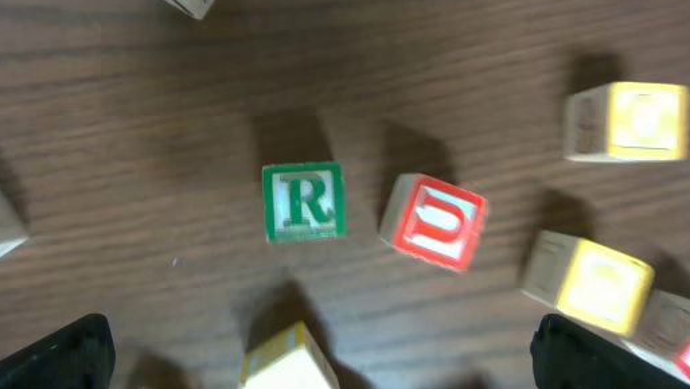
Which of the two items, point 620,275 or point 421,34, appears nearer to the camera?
point 620,275

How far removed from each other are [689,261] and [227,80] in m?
0.23

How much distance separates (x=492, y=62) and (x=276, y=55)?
9.8 cm

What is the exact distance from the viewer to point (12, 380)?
0.214 feet

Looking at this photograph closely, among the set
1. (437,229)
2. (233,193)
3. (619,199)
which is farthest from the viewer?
(619,199)

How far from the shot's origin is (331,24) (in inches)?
7.55

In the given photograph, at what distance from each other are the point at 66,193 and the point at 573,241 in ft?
0.70

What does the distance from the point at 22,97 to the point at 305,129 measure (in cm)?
12.3

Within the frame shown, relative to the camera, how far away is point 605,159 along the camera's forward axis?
0.19 meters

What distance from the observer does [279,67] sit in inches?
7.46

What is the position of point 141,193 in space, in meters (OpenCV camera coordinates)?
(-0.088, -0.001, 0.184)

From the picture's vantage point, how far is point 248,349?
7.53 inches

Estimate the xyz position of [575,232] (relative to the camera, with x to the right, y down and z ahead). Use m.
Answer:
(0.106, 0.017, 0.207)

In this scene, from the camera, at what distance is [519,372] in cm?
20.6

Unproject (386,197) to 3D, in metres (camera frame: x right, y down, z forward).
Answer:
(0.018, 0.001, 0.197)

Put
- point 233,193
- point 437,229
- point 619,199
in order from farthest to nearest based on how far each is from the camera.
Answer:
point 619,199
point 233,193
point 437,229

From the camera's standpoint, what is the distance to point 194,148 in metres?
0.19

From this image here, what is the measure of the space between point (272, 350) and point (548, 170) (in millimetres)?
146

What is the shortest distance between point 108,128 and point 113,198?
1.19 inches

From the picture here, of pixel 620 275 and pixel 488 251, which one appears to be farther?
pixel 488 251

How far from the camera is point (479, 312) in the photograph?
203 mm

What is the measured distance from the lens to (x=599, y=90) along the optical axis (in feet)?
0.60
